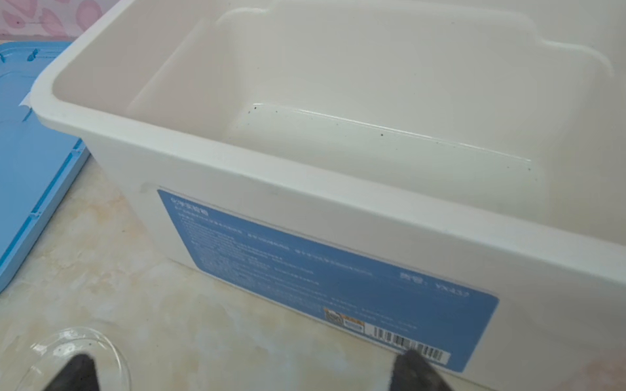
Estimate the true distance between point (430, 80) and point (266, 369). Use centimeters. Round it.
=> Approximately 24cm
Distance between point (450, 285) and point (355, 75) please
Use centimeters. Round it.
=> Approximately 23cm
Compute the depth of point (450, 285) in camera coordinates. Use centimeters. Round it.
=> Approximately 22cm
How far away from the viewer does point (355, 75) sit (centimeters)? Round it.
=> Approximately 40cm
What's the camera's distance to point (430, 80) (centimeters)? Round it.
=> Approximately 38cm
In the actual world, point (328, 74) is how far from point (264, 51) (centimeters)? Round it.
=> Approximately 6cm
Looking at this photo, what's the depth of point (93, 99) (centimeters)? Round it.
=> Approximately 25cm
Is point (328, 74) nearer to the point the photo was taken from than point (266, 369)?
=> No
